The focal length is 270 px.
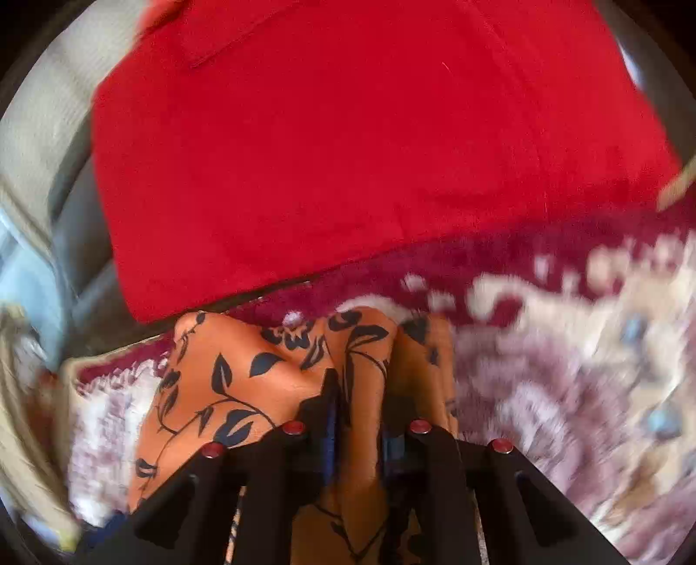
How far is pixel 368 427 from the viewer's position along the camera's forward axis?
8.4 centimetres

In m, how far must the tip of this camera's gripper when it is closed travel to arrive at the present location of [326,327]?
0.03

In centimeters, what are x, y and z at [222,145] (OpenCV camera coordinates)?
(-14.6, -18.0, 23.8)

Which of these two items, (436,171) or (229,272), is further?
(229,272)

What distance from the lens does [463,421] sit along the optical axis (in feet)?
0.40

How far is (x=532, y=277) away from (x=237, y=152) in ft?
1.00

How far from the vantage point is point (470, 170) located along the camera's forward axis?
7.89 inches

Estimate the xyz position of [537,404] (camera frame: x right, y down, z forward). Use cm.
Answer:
(10.5, 5.7, 11.7)

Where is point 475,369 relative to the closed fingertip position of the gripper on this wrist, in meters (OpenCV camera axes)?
(0.070, 0.001, 0.009)

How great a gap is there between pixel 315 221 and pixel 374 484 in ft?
0.77

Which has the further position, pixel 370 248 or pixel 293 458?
pixel 370 248

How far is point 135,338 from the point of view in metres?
0.39

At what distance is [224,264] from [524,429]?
33.0cm

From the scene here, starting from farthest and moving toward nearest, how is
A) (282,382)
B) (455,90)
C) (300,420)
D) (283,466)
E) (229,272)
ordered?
(229,272)
(455,90)
(282,382)
(300,420)
(283,466)

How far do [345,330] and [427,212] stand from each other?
157 mm

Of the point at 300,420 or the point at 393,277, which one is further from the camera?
the point at 393,277

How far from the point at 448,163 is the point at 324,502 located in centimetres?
25.2

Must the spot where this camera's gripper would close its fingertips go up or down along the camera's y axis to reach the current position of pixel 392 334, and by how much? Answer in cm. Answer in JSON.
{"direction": "up", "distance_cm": 2.3}

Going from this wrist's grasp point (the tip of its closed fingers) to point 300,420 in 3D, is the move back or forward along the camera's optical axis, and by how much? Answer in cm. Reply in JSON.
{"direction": "back", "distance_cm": 4.4}

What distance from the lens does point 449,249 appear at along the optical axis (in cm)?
20.7

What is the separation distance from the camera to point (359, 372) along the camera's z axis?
3.89 inches

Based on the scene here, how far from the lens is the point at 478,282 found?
17.7cm

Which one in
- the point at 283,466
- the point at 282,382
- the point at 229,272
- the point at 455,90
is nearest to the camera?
the point at 283,466

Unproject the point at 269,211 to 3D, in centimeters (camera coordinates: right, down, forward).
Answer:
(-8.7, -9.8, 26.0)

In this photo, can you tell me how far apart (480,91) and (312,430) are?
0.936 ft

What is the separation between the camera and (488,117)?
176mm

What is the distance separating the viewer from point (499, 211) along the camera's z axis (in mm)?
207
